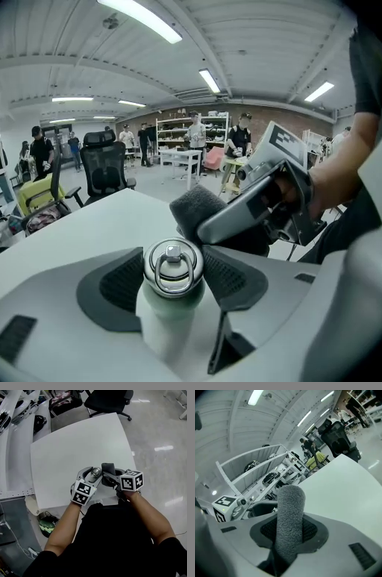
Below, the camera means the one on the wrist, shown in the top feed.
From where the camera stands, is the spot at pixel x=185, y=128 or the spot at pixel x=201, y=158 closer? spot at pixel x=201, y=158
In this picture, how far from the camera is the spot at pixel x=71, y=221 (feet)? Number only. 0.8
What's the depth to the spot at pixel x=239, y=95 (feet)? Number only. 10.3
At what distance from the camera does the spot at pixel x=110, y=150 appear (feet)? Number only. 3.2
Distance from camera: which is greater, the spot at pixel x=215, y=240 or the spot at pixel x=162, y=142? spot at pixel x=162, y=142
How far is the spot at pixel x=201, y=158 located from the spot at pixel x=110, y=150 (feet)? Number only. 6.9
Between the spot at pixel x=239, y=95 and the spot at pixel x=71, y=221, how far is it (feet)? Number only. 16.1
